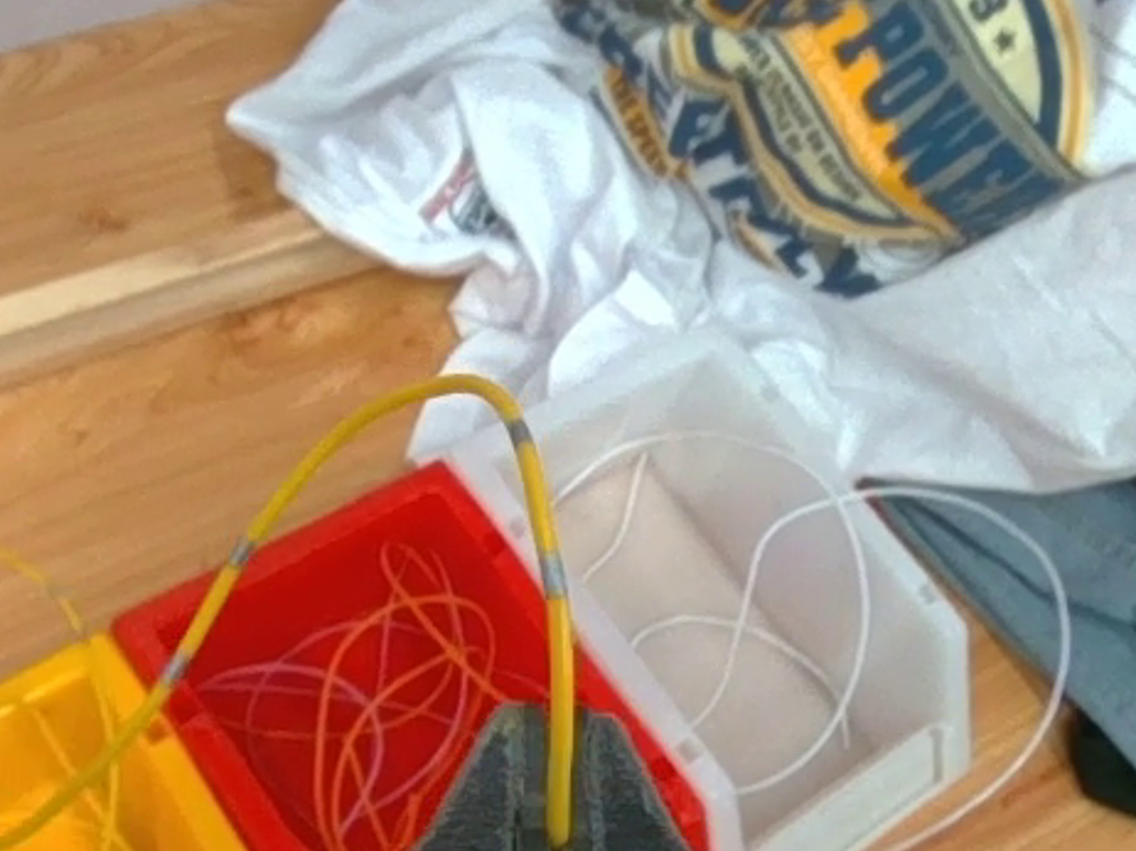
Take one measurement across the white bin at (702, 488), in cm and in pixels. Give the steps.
True span ≈ 18.2 cm
Edges: (614, 373), (889, 827)
Span in the image = √((889 - 614)² + (827 - 373)²) = 531 px
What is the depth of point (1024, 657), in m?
0.636
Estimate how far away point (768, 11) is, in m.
0.552
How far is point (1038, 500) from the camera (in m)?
0.634
